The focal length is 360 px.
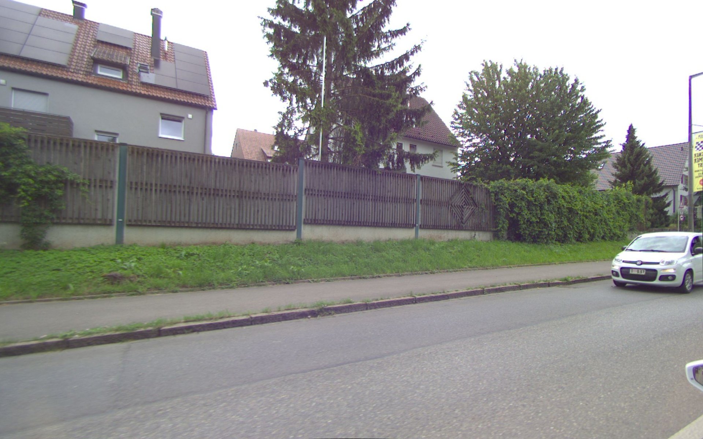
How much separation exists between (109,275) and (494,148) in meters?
21.6

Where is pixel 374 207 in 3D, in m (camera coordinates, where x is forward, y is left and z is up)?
(13.43, -0.75, 0.53)

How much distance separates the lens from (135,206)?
9498 mm

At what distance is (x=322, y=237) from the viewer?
1228cm

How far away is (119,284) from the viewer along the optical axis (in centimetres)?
732

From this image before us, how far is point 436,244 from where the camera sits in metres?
13.7

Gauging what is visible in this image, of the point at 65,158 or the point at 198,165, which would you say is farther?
the point at 198,165

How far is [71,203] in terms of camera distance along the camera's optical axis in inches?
347

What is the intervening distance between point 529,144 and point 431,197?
11307 mm

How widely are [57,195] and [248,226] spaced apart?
15.2ft

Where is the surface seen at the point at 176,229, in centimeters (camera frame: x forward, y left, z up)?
(1008, 497, -21)

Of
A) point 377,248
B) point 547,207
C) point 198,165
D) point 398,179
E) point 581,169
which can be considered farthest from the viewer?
point 581,169

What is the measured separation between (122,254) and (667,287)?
539 inches

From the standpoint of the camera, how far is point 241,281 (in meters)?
8.46

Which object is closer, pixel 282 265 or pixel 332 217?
pixel 282 265

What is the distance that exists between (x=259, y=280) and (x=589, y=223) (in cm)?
1867

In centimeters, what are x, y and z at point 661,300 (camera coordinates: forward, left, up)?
(771, -657, -161)

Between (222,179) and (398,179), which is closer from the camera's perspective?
(222,179)

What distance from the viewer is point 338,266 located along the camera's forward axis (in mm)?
10124

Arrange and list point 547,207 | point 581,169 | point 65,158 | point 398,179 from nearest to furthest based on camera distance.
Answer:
point 65,158, point 398,179, point 547,207, point 581,169

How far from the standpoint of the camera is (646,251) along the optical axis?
986 centimetres

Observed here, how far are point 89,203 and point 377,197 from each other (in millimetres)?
8684

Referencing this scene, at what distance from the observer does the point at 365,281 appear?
927 cm
